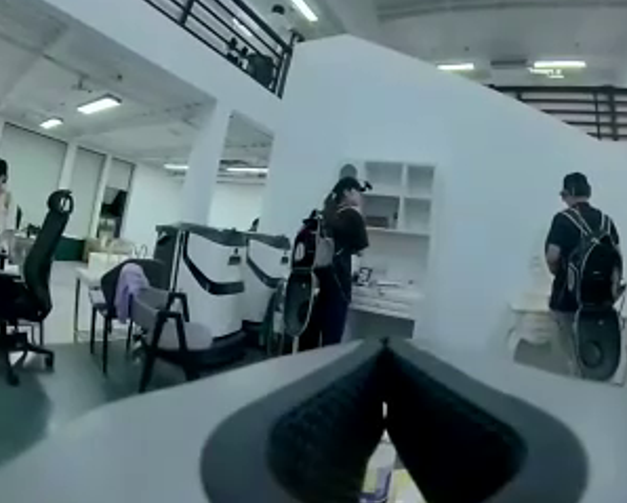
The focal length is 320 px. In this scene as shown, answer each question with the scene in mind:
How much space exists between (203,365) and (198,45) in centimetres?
279.5

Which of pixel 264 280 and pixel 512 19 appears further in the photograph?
pixel 512 19

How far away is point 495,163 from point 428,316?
5.011 feet

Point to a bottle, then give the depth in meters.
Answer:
[375, 476], 0.397 meters

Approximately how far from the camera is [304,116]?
11.066 ft

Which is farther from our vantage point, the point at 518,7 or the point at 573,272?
the point at 518,7

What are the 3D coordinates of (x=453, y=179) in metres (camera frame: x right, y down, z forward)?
(1.263, -0.629, 2.627)

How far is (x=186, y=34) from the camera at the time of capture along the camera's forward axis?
2.494 meters

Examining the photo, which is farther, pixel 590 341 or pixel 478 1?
pixel 478 1

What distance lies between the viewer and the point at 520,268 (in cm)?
236.9

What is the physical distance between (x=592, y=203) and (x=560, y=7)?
4183 millimetres

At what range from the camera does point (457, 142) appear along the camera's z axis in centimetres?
261.2

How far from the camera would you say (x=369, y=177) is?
2937 mm

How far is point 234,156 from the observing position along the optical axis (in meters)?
4.571

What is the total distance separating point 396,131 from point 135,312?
2.613 m

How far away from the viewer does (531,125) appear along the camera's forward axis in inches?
91.05

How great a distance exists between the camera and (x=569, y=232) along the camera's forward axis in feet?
5.257

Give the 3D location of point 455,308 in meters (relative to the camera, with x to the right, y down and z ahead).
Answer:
(1.217, 0.537, 2.618)
